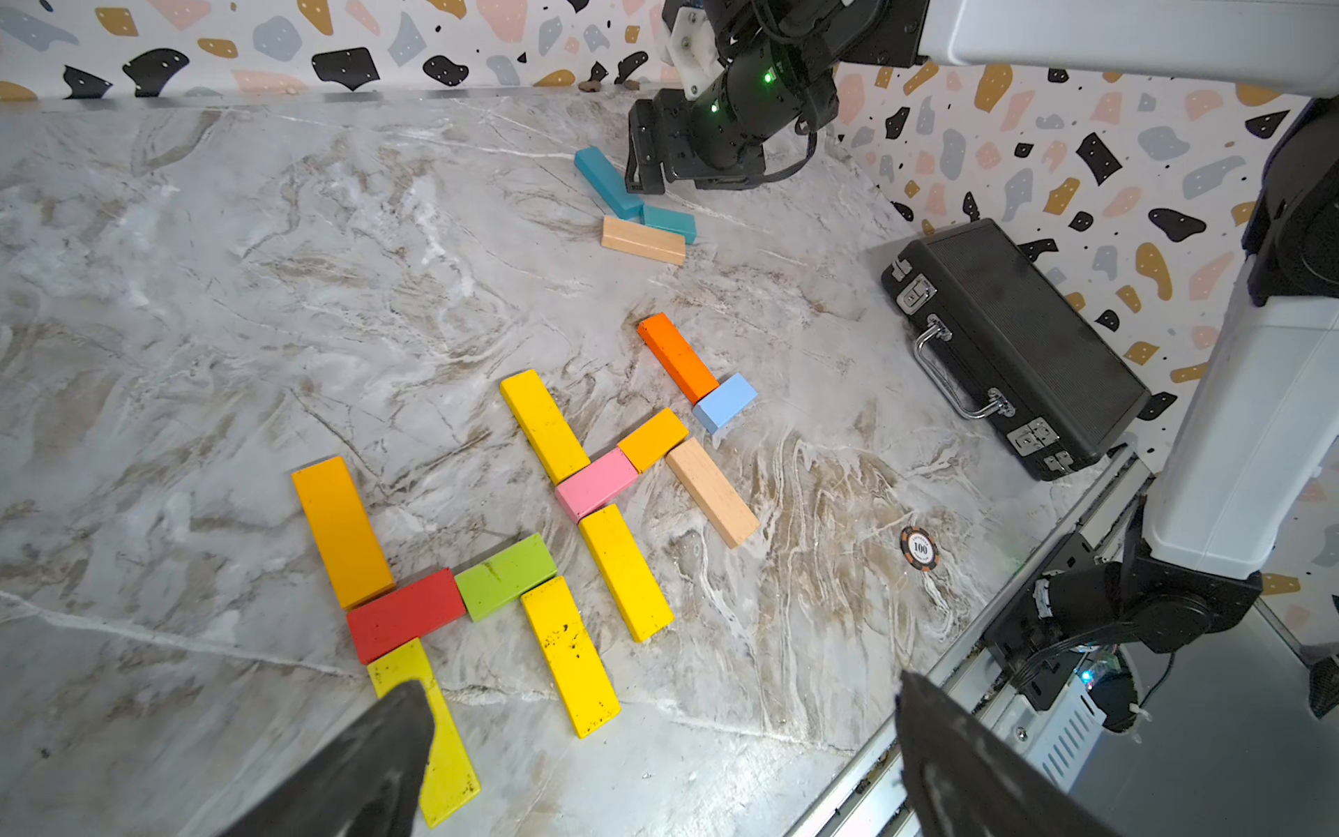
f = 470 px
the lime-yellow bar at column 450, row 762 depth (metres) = 0.262
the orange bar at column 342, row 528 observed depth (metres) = 0.295
